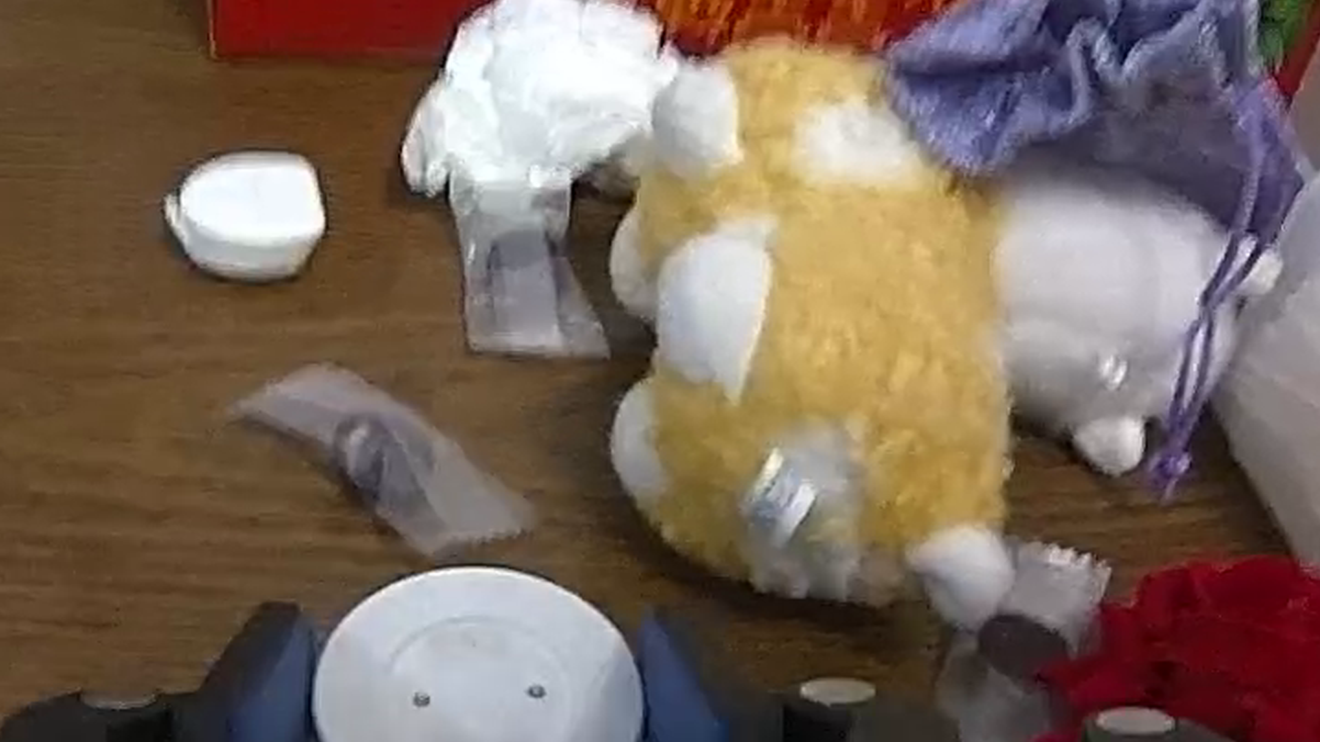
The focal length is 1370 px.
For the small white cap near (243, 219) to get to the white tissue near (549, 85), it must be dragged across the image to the right.
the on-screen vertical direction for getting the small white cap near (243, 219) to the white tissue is up
